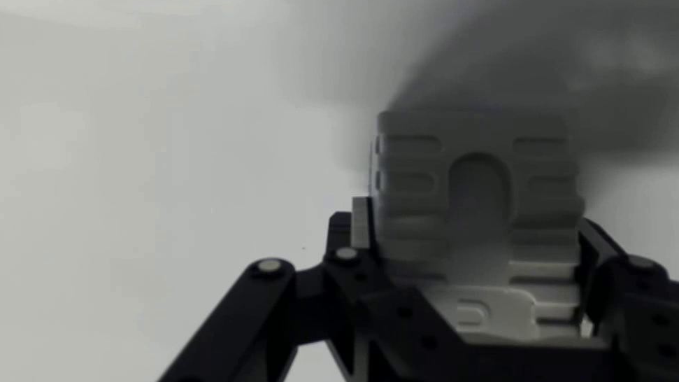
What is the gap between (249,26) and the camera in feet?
0.577

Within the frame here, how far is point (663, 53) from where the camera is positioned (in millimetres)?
169

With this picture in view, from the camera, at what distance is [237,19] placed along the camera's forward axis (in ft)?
0.574

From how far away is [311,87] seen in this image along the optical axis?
18.3 cm

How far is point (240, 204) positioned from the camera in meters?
0.204

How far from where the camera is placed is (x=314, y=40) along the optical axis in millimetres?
176
